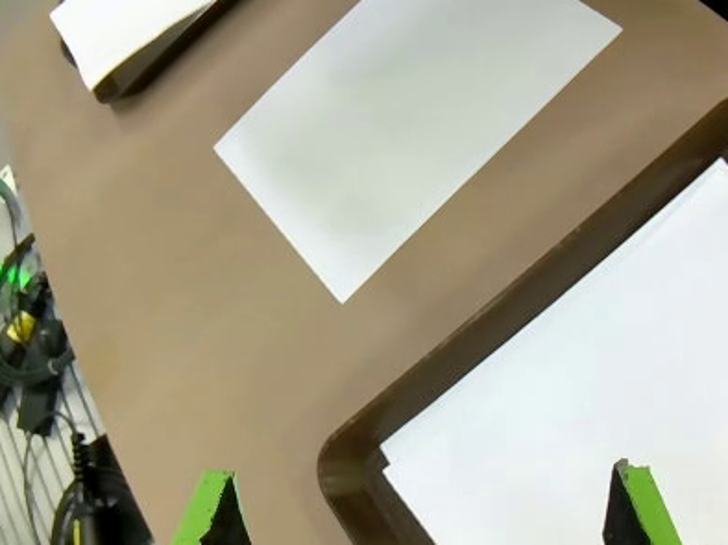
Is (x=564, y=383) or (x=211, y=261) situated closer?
(x=564, y=383)

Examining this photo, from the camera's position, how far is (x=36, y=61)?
2.581 feet

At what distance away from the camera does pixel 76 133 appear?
2.264 ft

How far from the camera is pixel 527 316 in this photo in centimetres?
41.5

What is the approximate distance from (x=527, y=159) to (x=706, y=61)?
153 mm

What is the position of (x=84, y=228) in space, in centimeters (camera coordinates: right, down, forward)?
(-28.3, -4.5, 63.6)

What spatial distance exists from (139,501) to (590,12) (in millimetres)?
532

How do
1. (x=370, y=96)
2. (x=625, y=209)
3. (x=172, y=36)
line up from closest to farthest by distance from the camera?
(x=625, y=209) → (x=370, y=96) → (x=172, y=36)

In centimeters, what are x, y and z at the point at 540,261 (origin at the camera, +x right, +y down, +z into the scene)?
(10.8, -0.7, 40.0)

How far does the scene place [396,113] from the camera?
51.4 cm

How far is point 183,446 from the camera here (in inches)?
20.02

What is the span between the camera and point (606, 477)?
37.0 centimetres

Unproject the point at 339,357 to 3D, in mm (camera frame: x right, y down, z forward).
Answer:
(-18, 60, 473)

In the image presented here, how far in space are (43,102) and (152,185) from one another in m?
0.270

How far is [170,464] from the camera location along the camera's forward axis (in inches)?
20.03

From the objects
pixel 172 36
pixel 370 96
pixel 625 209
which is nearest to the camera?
pixel 625 209

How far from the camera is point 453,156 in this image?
0.482 metres

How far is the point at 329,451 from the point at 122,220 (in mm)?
326

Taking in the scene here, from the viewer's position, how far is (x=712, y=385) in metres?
0.358

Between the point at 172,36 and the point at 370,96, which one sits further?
the point at 172,36

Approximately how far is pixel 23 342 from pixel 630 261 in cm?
73.8

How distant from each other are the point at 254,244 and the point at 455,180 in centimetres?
17.1

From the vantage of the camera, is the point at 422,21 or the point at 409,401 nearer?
the point at 409,401
